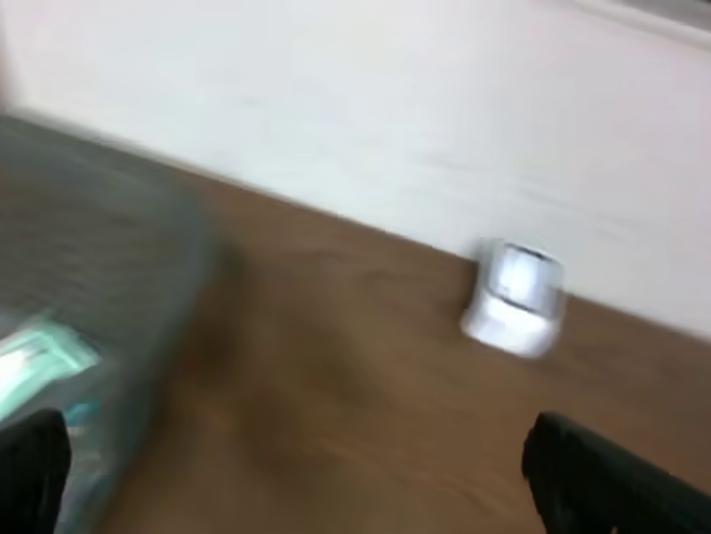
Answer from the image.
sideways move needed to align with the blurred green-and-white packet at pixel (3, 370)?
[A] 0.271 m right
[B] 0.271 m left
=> B
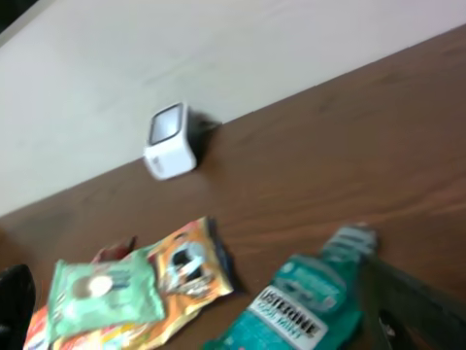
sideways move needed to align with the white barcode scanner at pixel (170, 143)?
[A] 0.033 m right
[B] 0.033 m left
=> B
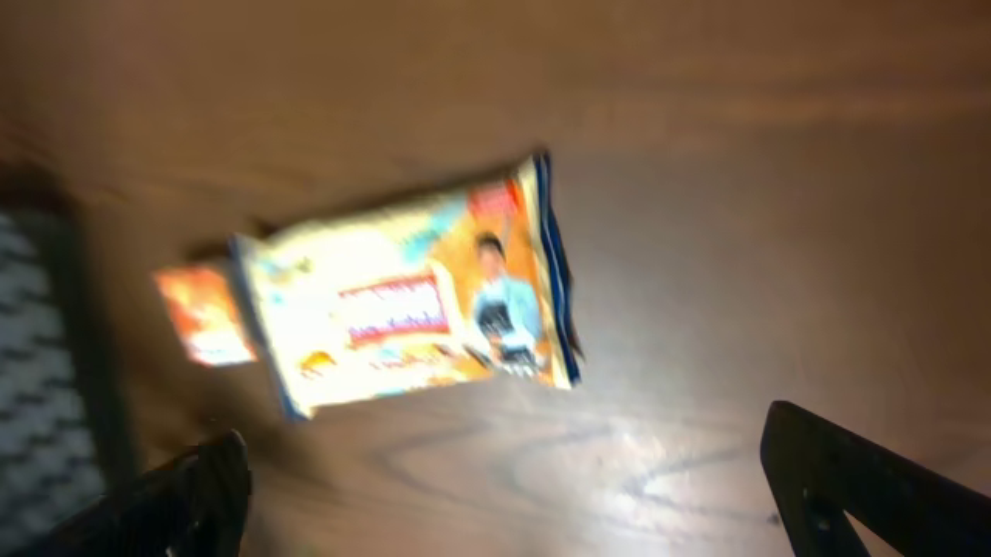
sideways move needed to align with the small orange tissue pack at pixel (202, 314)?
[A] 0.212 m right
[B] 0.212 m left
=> B
